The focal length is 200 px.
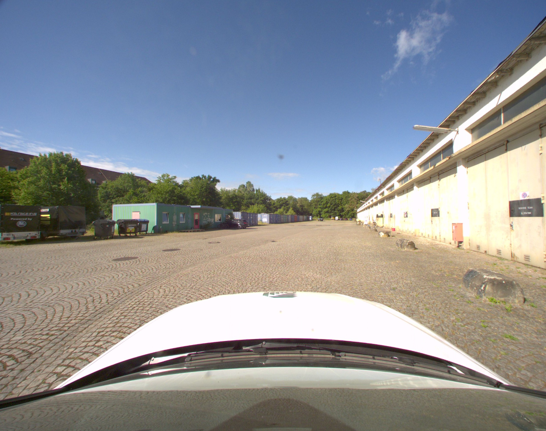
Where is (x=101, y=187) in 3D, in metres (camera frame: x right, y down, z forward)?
(-48.76, -7.32, 56.84)

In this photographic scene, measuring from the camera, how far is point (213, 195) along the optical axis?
63.6m

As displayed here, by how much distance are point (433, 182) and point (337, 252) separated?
772cm

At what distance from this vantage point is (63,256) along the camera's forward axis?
28.8 feet

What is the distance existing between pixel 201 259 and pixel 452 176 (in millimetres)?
11747

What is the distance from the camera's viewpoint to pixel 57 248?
11.0 m

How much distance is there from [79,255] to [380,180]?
2785 cm

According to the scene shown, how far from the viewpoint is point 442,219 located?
10546 mm

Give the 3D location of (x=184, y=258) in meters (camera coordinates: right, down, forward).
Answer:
(-3.67, 1.73, 8.10)

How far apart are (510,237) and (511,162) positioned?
2197mm

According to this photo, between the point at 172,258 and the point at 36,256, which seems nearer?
the point at 172,258

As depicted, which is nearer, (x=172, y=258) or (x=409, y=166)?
(x=172, y=258)

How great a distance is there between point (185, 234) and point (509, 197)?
21.1m

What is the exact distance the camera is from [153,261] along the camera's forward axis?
756cm

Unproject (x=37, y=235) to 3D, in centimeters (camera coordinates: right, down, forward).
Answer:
(-1504, 131, 1284)

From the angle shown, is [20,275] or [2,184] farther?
[2,184]

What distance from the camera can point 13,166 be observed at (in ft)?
167

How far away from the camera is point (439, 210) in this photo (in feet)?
35.3

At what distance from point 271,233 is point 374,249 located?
44.9ft

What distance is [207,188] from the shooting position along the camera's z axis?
2355 inches

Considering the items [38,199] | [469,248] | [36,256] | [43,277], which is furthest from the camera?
[38,199]

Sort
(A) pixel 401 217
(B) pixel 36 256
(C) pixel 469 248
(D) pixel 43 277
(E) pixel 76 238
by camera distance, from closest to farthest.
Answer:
(D) pixel 43 277, (C) pixel 469 248, (B) pixel 36 256, (E) pixel 76 238, (A) pixel 401 217

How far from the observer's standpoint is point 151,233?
65.6 ft
